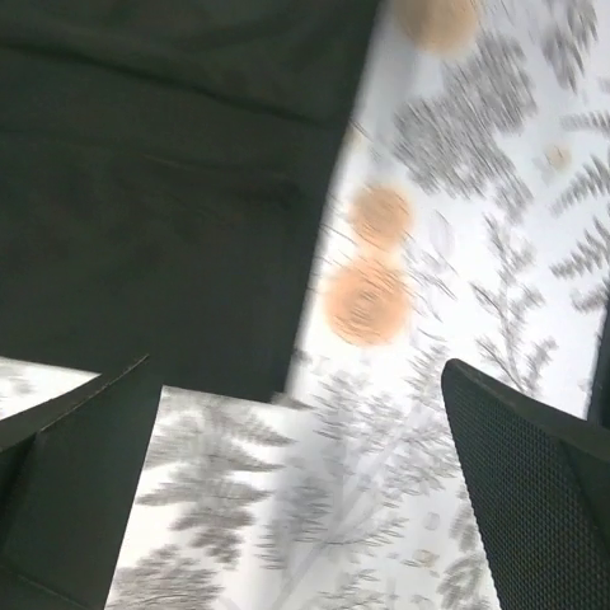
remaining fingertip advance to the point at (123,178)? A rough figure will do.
About 4 in.

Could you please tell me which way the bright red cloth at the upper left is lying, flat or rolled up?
It's lying flat, but it's black, not red.

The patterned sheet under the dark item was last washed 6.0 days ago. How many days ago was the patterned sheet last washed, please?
6.0 days ago

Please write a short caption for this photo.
Dark fabric on a botanical-print surface

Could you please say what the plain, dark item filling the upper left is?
It appears to be a piece of dark fabric, possibly a folded garment.

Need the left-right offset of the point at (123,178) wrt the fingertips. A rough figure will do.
3 in left.

